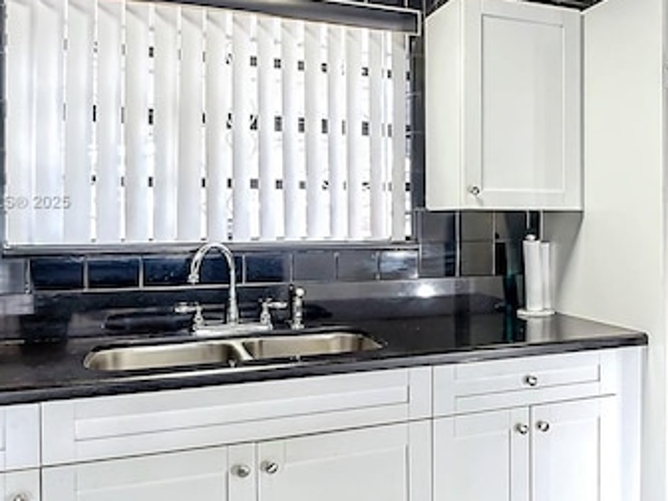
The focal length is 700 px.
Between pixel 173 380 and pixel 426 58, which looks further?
pixel 426 58

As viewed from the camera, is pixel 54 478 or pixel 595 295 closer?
pixel 54 478

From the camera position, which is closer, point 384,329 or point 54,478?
point 54,478

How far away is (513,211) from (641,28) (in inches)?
33.1

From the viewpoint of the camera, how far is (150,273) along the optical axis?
2.47m

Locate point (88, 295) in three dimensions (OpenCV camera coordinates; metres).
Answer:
(-0.77, 0.14, 2.43)

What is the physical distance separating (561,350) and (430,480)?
1.76 feet

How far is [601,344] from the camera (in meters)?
2.11

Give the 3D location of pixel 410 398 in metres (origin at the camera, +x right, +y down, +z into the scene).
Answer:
(0.22, 0.41, 1.98)

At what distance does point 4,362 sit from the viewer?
2054mm

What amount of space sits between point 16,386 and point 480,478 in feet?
4.01

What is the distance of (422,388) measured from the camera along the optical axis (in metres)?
1.99

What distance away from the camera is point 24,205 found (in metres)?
2.37

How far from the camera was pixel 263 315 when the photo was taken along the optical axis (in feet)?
8.08

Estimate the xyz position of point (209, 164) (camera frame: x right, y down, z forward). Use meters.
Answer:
(-0.41, -0.30, 2.49)

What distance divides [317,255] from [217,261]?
0.34 m

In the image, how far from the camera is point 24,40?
2.35 meters

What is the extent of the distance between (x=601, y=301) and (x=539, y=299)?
0.87 ft

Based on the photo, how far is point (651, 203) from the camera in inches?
81.6

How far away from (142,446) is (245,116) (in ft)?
3.83

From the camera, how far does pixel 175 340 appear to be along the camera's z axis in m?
2.30
